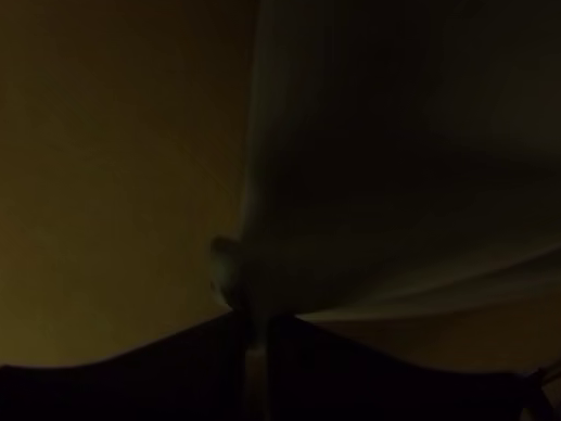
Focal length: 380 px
**Question:** Point 560,114 is how far from the camera?
a. 71 mm
b. 119 mm
**Answer:** b

**Question:** From the camera, how far is point 272,157?
a. 261 mm
b. 120 mm
c. 567 mm
d. 55 mm
**Answer:** b

**Question:** Next, the distance between point 372,132 and point 48,327.
a. 113 mm
b. 243 mm
c. 165 mm
**Answer:** c

**Question:** How far from the camera would you say point 213,171 is?
a. 307 mm
b. 197 mm
c. 81 mm
d. 126 mm
**Answer:** d

**Question:** In the actual world, point 328,158 is how far from point 448,109?
a. 142 mm
b. 45 mm
c. 80 mm
d. 250 mm
**Answer:** b

**Question:** What is the true 3D distance from point 213,171 to point 560,114?
a. 72 mm
b. 141 mm
**Answer:** b

**Question:** is the camera less than 50 mm away from point 448,109
a. No
b. Yes
**Answer:** a

**Question:** Which one's nearer, point 48,327 or point 328,158?
a. point 48,327
b. point 328,158
**Answer:** b

